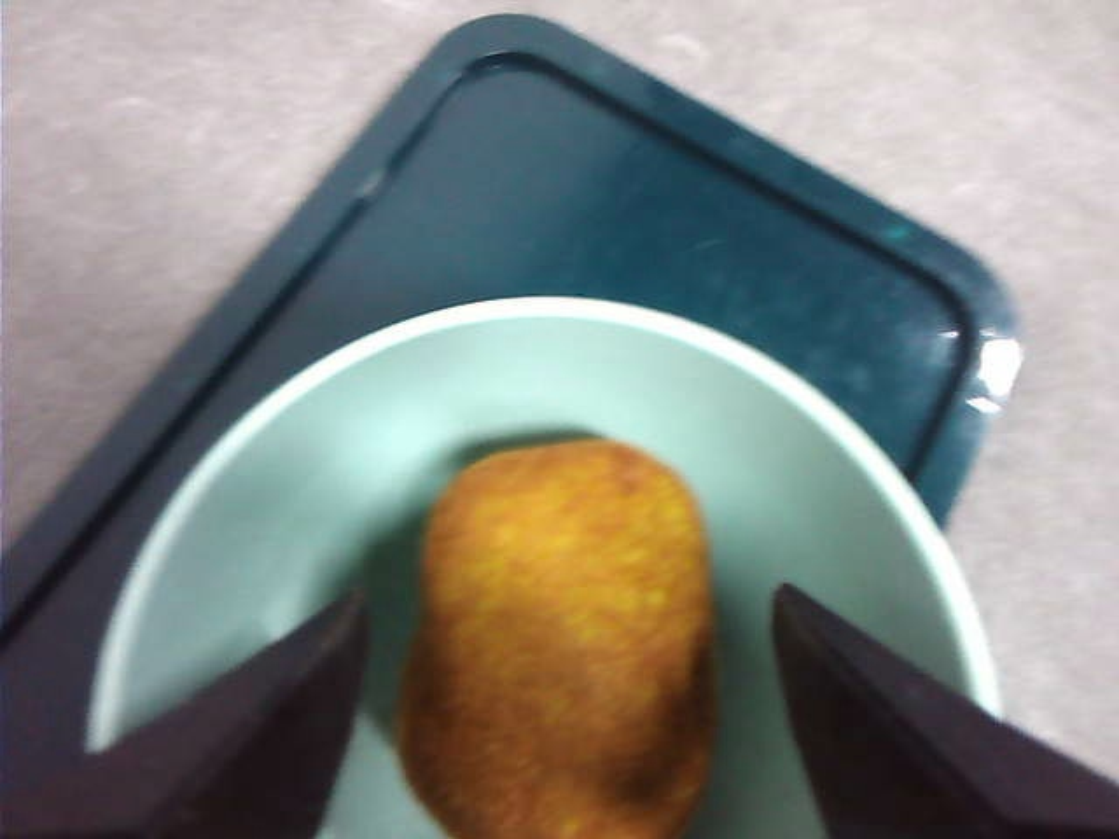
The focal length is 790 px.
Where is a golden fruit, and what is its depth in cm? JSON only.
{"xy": [563, 665], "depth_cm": 11.9}
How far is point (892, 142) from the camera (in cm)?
21.8
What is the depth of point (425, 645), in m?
0.130
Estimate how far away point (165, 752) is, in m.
0.079
